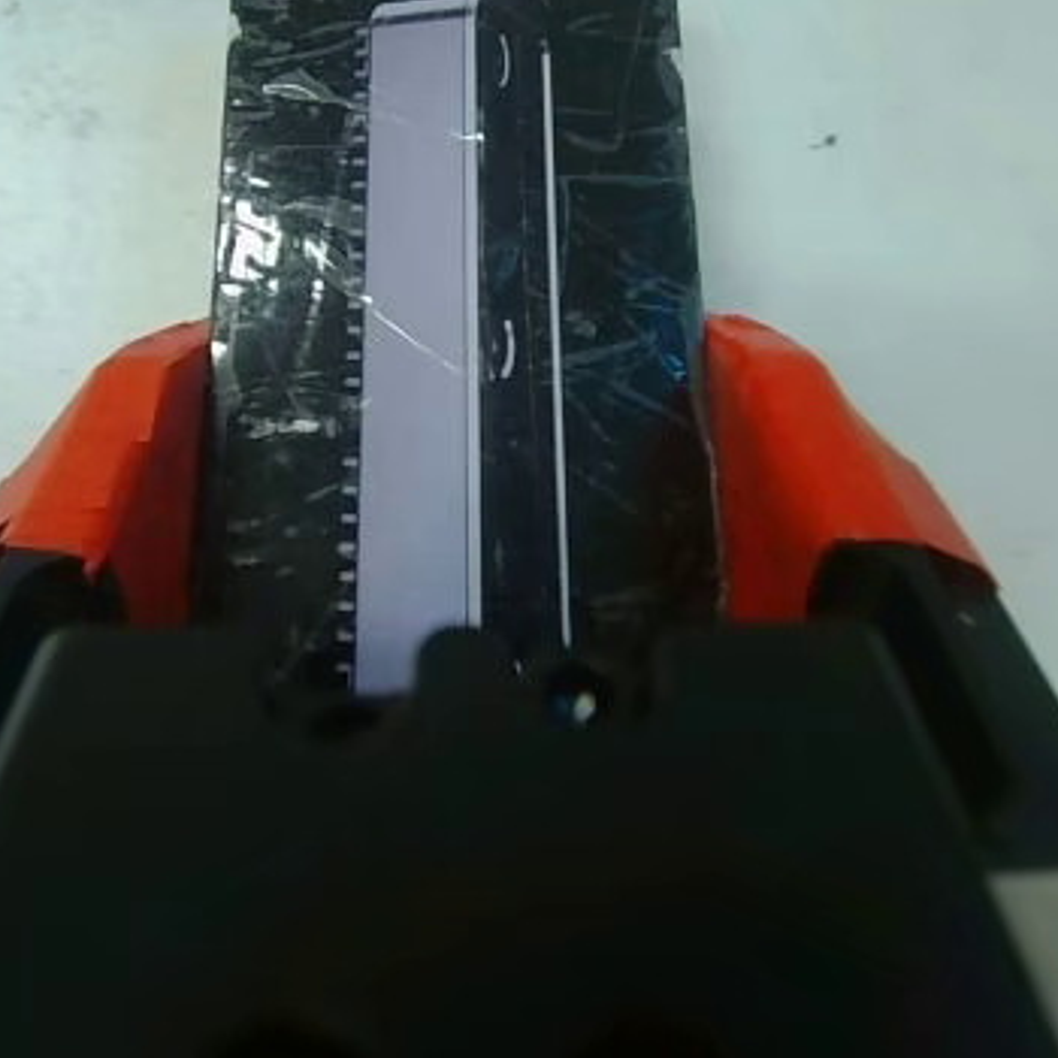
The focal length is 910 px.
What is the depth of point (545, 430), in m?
0.103
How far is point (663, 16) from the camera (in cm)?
11.9
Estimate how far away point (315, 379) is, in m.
0.105
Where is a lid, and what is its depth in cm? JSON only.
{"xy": [457, 119], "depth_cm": 11.3}
